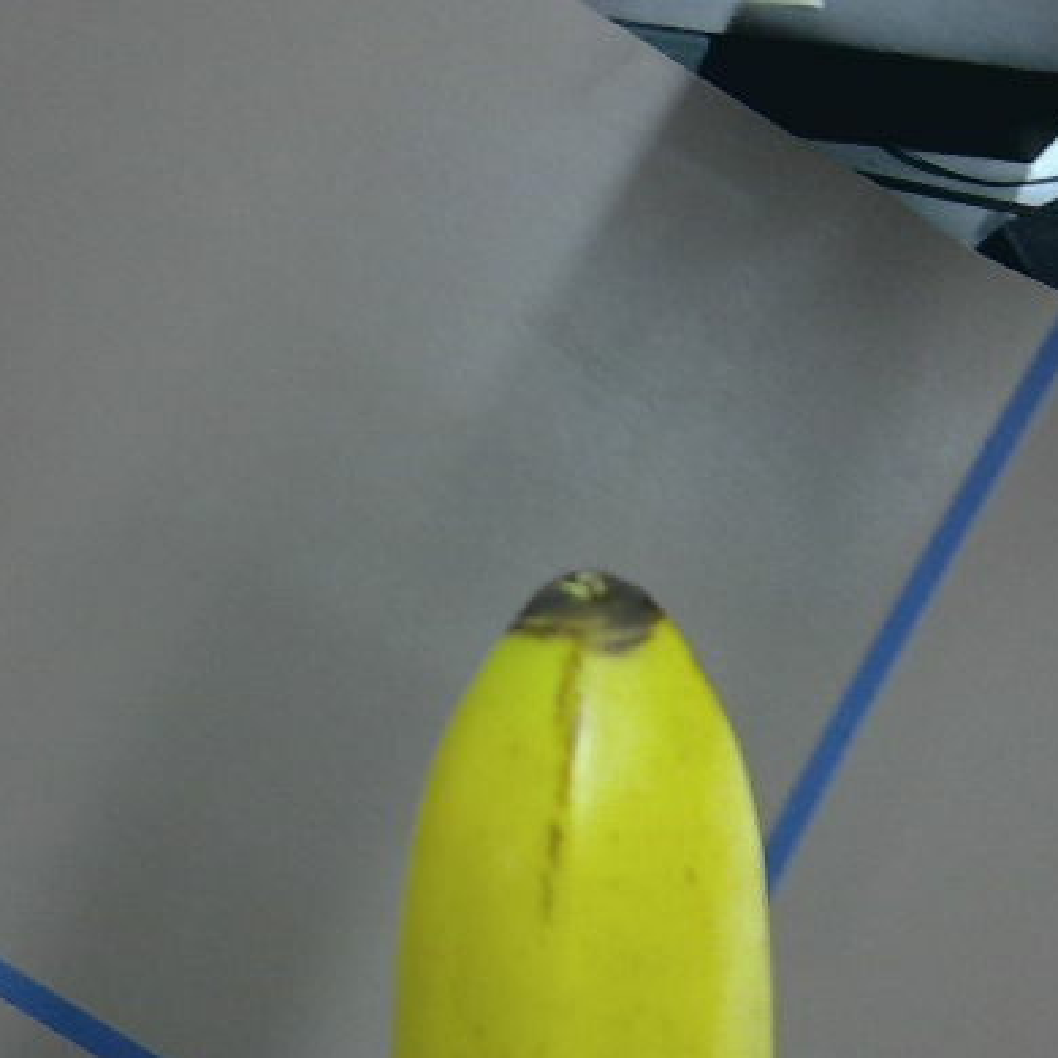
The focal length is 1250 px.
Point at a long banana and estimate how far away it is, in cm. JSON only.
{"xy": [584, 1018], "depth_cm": 11.6}
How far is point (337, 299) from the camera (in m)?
0.444
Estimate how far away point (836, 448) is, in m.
0.452
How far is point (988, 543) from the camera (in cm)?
45.2
